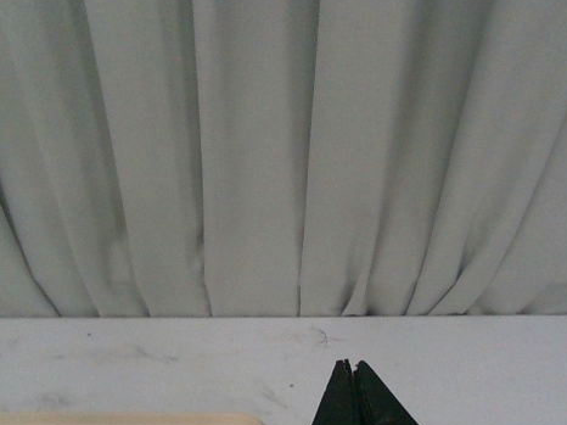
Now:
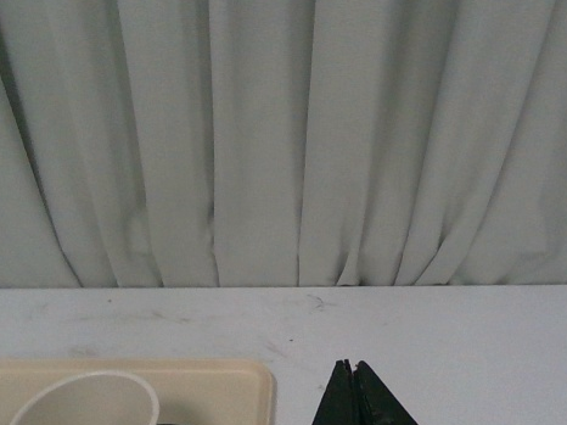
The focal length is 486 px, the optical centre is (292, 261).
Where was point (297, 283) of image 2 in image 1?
[298, 313]
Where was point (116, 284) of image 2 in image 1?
[96, 313]
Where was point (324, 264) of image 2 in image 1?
[328, 294]
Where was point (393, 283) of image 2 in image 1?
[405, 312]
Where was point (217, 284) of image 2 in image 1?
[209, 314]
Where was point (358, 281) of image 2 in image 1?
[366, 311]
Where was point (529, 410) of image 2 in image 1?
out of view
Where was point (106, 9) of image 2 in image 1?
[71, 7]
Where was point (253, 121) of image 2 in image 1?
[247, 138]
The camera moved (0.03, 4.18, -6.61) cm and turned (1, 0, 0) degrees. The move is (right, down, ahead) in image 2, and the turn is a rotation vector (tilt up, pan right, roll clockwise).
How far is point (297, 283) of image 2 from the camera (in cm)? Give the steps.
Match in image 1: (298, 313)
Lens distortion: small
With the camera's turn undone = (298, 313) rotated by (-1, 0, 0) degrees = (298, 322)
Disparity in y = 322 − 283 = 39 px
Pixels from centre = 322 − 261 = 61 px
Depth = (focal length × move down − pixels from centre × move ahead) / disparity = (486 × 4.18 − 61 × (-6.61)) / 39 = (2031.48 − (-403.21)) / 39 = 2434.69 / 39 = 62.4 cm
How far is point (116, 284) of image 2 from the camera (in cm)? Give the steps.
Match in image 1: (96, 313)
Lens distortion: small
With the camera's turn undone = (96, 313) rotated by (-1, 0, 0) degrees = (96, 322)
Disparity in y = 322 − 284 = 38 px
Pixels from centre = 322 − 261 = 61 px
Depth = (focal length × move down − pixels from centre × move ahead) / disparity = (486 × 4.18 − 61 × (-6.61)) / 38 = (2031.48 − (-403.21)) / 38 = 2434.69 / 38 = 64.1 cm
